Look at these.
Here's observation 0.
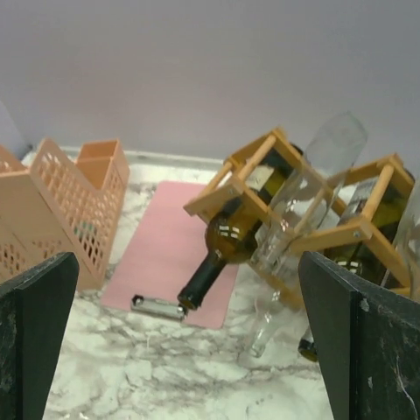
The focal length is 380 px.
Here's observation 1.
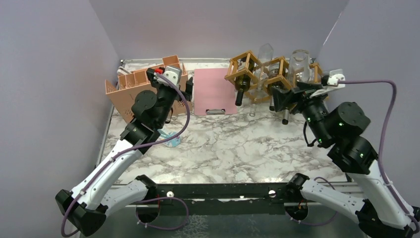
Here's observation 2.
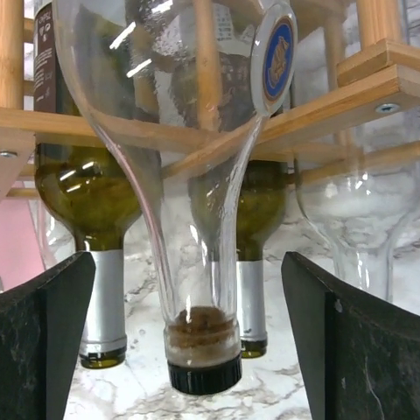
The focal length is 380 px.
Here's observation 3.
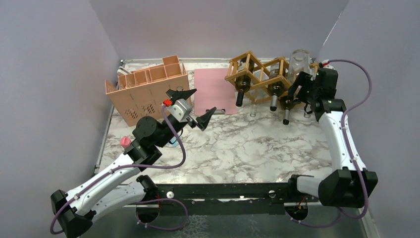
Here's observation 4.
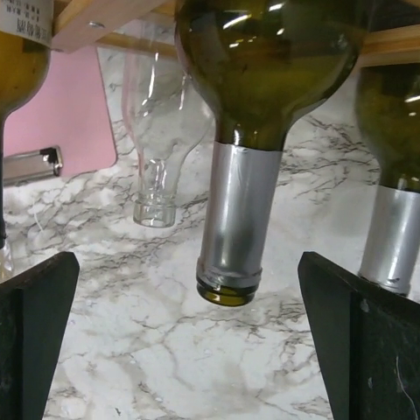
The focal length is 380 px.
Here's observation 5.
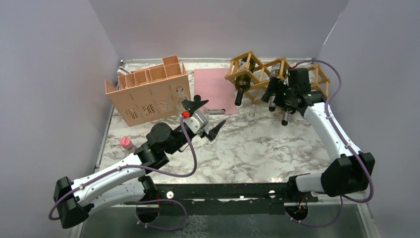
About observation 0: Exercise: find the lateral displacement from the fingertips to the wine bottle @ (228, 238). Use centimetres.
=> It's 3.8 centimetres right.
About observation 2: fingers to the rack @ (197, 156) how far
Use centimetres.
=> Around 4.2 centimetres, I'd say.
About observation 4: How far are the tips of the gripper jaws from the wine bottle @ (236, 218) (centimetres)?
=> About 2.6 centimetres.
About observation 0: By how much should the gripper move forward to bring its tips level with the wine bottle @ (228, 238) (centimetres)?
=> Approximately 20.7 centimetres.
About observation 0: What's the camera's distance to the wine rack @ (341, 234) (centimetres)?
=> 40.8 centimetres, roughly.
